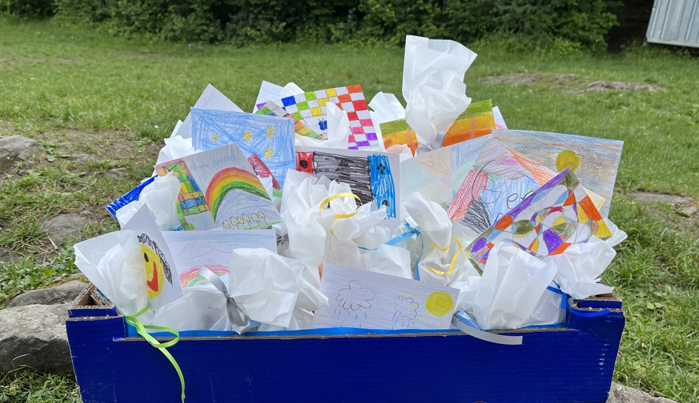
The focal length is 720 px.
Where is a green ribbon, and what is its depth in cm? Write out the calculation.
Position in the image: (156, 343)
Endpoints: (137, 313), (184, 402)
Apparent size = sqrt((184 - 137)^2 + (402 - 313)^2) = 101 px
Actual size ≈ 9.6 cm
Depth = focal length * actual size / apparent size = 720 * 9.6 / 101 = 68.4 cm
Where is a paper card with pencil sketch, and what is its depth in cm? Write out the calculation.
Position in the image: (382, 301)
Endpoints: (320, 291), (454, 307)
Apparent size = sqrt((454 - 320)^2 + (307 - 291)^2) = 135 px
Actual size ≈ 13.7 cm
Depth = focal length * actual size / apparent size = 720 * 13.7 / 135 = 73.1 cm
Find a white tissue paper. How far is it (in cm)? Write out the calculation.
Position in the image: (435, 85)
Endpoints: (429, 145), (437, 39)
Apparent size = sqrt((437 - 429)^2 + (145 - 39)^2) = 106 px
Actual size ≈ 14.8 cm
Depth = focal length * actual size / apparent size = 720 * 14.8 / 106 = 100.5 cm
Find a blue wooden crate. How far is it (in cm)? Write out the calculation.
Position in the image: (351, 364)
Endpoints: (74, 364), (611, 364)
Apparent size = 611 - 74 = 537 px
Actual size ≈ 53.5 cm
Depth = focal length * actual size / apparent size = 720 * 53.5 / 537 = 71.7 cm
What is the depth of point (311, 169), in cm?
87.5
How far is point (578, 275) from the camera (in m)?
0.753
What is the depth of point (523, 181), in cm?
85.3
